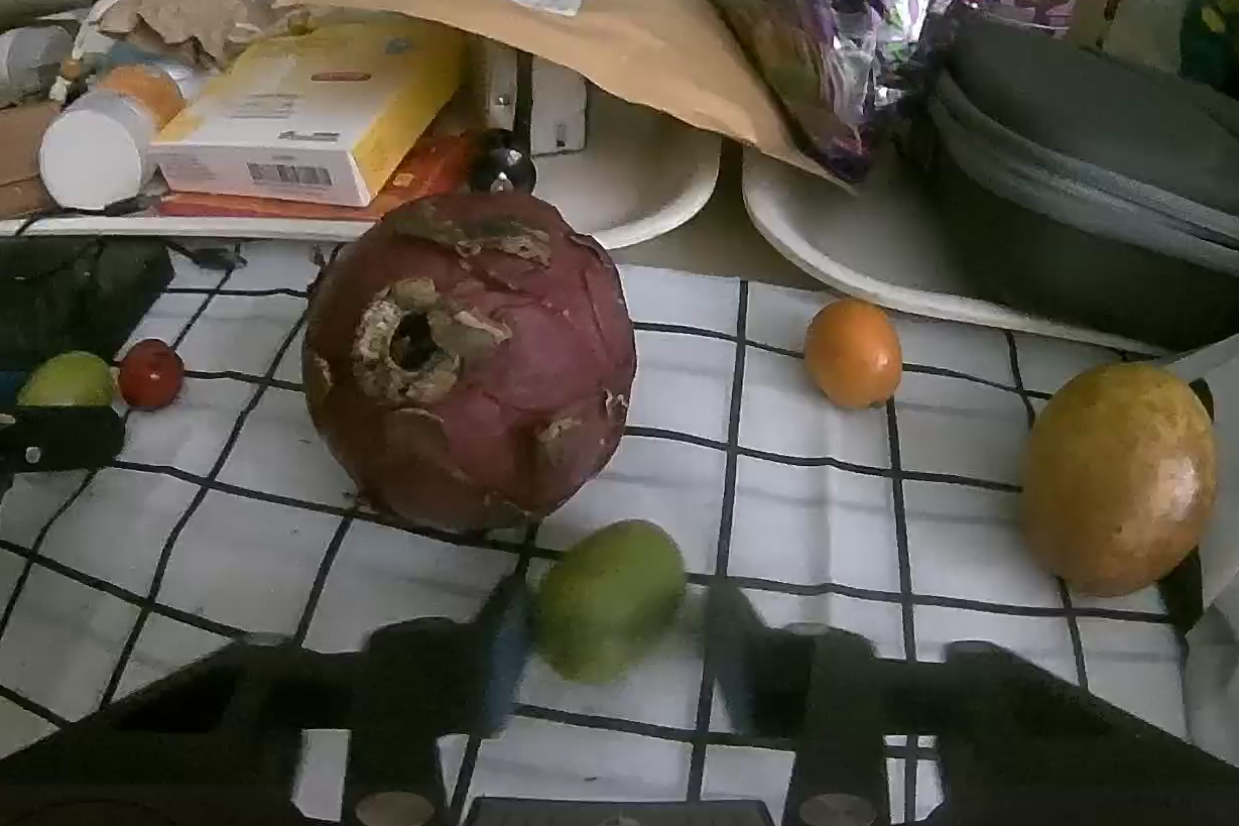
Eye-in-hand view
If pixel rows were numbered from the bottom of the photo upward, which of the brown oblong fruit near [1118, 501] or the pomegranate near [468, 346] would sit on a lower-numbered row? The brown oblong fruit
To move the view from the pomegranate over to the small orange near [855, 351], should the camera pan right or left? Right
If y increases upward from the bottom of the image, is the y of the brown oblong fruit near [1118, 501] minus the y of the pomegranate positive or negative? Negative
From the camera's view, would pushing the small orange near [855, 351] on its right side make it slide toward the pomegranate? Yes
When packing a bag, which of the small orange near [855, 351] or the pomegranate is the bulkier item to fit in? The pomegranate
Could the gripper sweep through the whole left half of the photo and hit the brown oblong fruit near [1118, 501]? No
